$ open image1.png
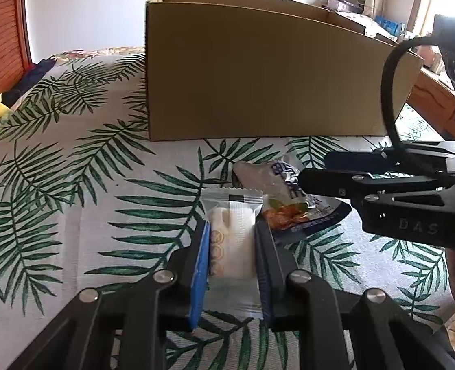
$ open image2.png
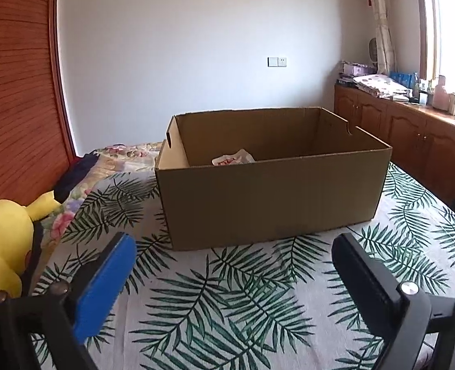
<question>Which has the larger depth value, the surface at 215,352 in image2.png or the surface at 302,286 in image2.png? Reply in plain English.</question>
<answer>Farther: the surface at 302,286 in image2.png</answer>
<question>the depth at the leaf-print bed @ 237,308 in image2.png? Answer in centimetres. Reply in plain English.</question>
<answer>The depth is 23.8 centimetres.</answer>
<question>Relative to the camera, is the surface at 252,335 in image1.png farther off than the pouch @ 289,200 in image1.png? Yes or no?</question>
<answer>no</answer>
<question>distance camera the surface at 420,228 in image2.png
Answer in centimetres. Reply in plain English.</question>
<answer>I'd estimate 30.4 centimetres.</answer>
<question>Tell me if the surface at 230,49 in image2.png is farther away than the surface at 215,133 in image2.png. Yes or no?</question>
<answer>yes</answer>
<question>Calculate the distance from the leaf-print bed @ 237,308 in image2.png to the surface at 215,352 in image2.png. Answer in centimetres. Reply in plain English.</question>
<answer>Approximately 5.5 centimetres.</answer>
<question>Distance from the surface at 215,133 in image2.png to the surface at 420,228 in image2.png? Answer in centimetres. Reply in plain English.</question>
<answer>Somewhere around 40.7 centimetres.</answer>
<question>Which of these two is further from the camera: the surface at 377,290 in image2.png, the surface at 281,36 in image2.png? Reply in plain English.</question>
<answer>The surface at 281,36 in image2.png is deeper.</answer>
